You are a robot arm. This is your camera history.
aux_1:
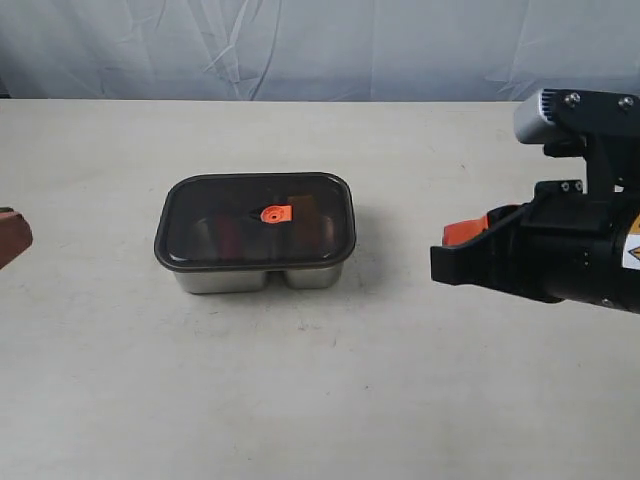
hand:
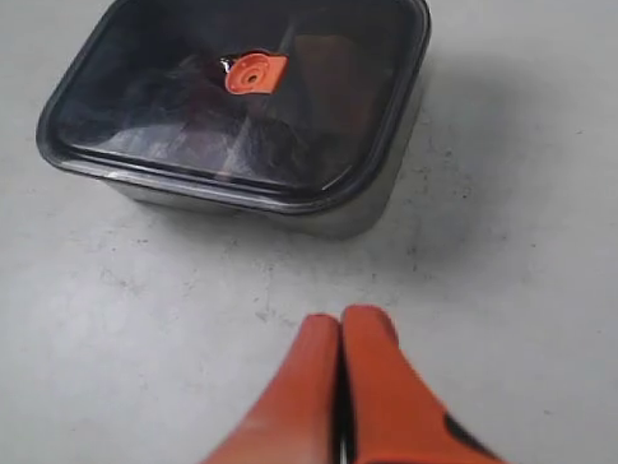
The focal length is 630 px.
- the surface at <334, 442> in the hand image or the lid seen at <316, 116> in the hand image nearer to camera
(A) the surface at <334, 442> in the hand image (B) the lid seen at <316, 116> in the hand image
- A
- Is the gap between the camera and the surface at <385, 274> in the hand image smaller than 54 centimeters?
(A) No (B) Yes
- B
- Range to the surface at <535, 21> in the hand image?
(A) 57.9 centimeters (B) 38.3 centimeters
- B
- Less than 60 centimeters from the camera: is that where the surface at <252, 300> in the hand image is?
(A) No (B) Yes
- B
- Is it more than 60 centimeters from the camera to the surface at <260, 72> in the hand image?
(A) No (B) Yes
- A
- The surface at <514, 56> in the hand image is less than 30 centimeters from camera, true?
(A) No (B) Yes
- A
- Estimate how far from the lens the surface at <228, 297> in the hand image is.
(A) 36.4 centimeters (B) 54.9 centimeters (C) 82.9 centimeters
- A
